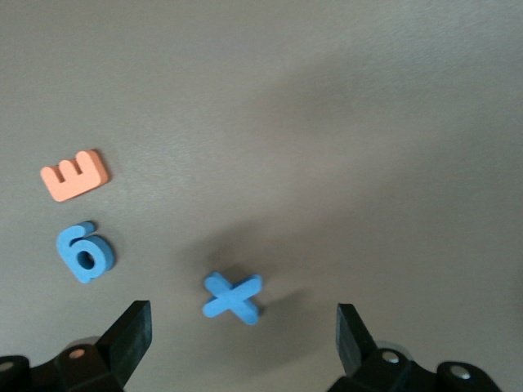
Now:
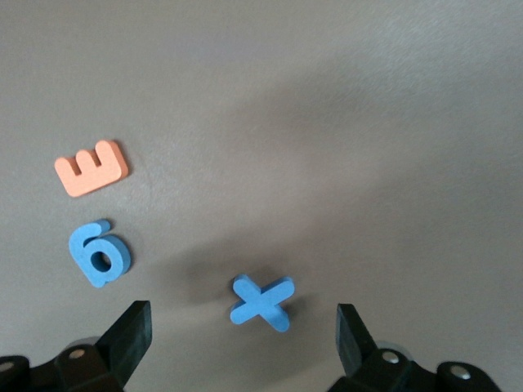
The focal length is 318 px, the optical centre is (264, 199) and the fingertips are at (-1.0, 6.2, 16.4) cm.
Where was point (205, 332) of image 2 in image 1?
[182, 325]
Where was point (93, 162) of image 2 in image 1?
[75, 171]
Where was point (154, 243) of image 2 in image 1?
[134, 243]
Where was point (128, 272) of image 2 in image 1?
[111, 269]
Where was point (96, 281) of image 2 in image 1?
[82, 277]
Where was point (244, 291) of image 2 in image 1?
[215, 288]
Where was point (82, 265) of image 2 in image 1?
[69, 263]
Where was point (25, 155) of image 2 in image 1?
[15, 164]
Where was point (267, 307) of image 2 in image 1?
[237, 302]
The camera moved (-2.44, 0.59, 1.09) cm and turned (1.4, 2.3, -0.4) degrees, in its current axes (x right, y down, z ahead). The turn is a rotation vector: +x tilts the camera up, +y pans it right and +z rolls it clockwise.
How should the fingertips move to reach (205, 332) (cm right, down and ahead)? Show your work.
Same point in image 1: (182, 325)
Lens distortion: small
Without the rotation = (182, 325) rotated by (-1.4, -2.3, 0.4) degrees = (166, 335)
Shift in x = 166 - 205 = -39 px
Pixels from centre = 166 - 264 = -98 px
Depth = (focal length * move right - pixels from centre * move ahead) / shift = (318 * (-2.44) - (-98) * 1.09) / (-39) = (-775.92 - (-106.82)) / (-39) = -669.1 / (-39) = 17.2 cm
Right of the camera = (x - centre x) * depth / focal length = (205 - 264) * 17.2 / 318 = -3.2 cm
Down from the camera = (y - centre y) * depth / focal length = (332 - 199) * 17.2 / 318 = 7.2 cm
From the fingertips = (right, down, depth) - fingertips = (-3.2, 7.2, 17.2) - (-1.0, 6.2, 16.4) = (-2.2, 1.0, 0.8) cm
Between the fingers? maybe
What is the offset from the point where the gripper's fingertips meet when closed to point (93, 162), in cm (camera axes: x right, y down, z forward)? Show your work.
Same point in image 1: (75, 171)
Lens distortion: small
Without the rotation = (75, 171) rotated by (-1.4, -2.3, 0.4) degrees = (58, 177)
Shift in x = 58 - 93 = -35 px
Pixels from centre = 58 - 264 = -206 px
Depth = (focal length * move right - pixels from centre * move ahead) / shift = (318 * (-2.44) - (-206) * 1.09) / (-35) = (-775.92 - (-224.54)) / (-35) = -551.38 / (-35) = 15.8 cm
Right of the camera = (x - centre x) * depth / focal length = (93 - 264) * 15.8 / 318 = -8.5 cm
Down from the camera = (y - centre y) * depth / focal length = (162 - 199) * 15.8 / 318 = -1.8 cm
From the fingertips = (right, down, depth) - fingertips = (-8.5, -1.8, 15.8) - (-1.0, 6.2, 16.4) = (-7.5, -8.0, -0.6) cm
Between the fingers? no
